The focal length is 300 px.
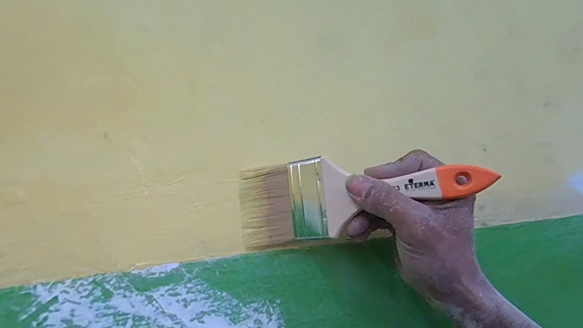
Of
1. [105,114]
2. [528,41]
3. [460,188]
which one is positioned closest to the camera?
[460,188]

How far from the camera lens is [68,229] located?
257 mm

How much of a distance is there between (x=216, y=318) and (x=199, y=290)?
0.03 meters

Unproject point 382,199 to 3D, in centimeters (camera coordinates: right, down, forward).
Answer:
(6.9, 2.7, 23.1)

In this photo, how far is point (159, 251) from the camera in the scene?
26.8 centimetres

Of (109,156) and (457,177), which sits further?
(109,156)

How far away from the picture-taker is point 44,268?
249 millimetres

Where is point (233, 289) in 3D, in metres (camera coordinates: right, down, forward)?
(-0.053, 0.114, 0.273)

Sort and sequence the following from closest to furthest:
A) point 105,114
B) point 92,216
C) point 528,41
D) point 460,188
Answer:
point 460,188 < point 92,216 < point 105,114 < point 528,41

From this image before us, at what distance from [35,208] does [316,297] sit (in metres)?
0.26

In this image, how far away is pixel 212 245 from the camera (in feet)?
0.92

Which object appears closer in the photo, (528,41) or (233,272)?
(233,272)

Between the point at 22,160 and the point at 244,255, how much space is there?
0.696ft

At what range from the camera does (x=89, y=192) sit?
266mm

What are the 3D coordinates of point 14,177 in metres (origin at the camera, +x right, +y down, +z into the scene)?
(-0.241, 0.012, 0.260)

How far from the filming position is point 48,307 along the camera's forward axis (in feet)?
0.80

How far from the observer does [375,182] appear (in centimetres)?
24.0

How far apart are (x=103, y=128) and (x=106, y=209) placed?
0.08 metres

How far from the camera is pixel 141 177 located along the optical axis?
0.919 ft

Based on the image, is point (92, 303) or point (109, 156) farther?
point (109, 156)

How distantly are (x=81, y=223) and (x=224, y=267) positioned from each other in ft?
0.42

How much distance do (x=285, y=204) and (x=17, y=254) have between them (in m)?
0.23

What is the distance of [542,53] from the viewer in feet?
1.49
